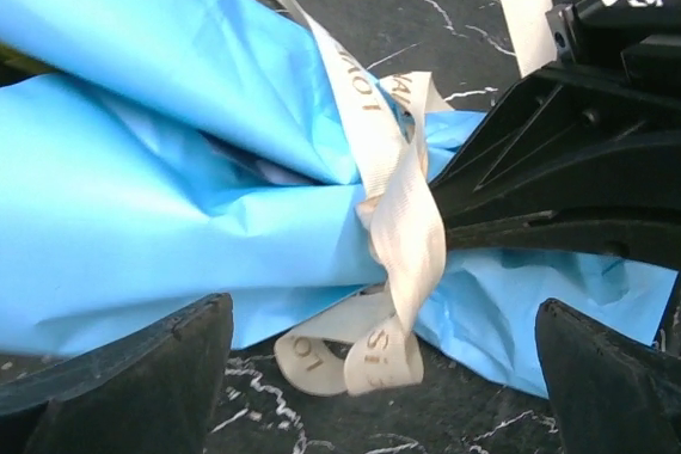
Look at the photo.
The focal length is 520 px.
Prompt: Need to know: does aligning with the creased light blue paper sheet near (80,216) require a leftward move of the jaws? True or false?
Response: true

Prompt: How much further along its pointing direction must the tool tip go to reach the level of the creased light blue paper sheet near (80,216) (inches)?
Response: 0.7 in

